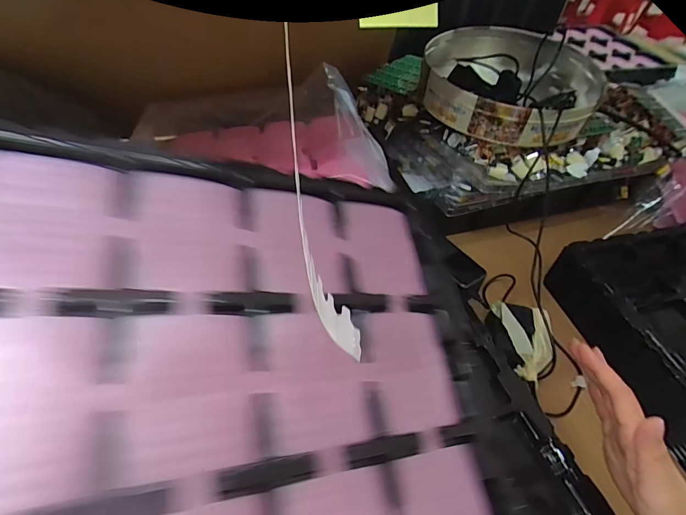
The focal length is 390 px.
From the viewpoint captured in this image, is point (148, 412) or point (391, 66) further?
point (391, 66)

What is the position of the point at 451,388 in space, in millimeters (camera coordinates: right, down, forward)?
(89, 107, 320)

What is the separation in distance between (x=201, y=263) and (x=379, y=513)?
0.199 meters

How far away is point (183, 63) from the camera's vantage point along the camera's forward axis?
30.42 inches

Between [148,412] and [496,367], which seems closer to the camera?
[148,412]

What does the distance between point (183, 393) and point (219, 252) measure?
0.095m

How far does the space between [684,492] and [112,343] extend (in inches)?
15.63

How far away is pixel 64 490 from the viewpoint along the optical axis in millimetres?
187

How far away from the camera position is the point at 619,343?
1.669ft

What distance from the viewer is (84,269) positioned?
0.234 m

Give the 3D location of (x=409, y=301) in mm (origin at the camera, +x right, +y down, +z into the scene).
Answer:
(58, 38, 341)

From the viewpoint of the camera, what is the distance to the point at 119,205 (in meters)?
0.262

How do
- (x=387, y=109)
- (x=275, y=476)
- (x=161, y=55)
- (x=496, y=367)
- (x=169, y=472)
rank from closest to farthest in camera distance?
(x=169, y=472) < (x=275, y=476) < (x=496, y=367) < (x=387, y=109) < (x=161, y=55)

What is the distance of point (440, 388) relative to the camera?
31.5 centimetres

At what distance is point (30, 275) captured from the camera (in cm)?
22.0

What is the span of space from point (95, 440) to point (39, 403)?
0.034m

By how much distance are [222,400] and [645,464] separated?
30.5 cm

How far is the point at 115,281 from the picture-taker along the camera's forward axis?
238 mm

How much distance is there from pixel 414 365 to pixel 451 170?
0.380m

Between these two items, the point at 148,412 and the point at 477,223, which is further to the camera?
the point at 477,223

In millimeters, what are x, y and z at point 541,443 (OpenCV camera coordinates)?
(191, 179, 374)

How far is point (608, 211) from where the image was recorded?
731 millimetres

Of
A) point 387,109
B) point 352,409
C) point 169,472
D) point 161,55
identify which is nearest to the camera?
point 169,472
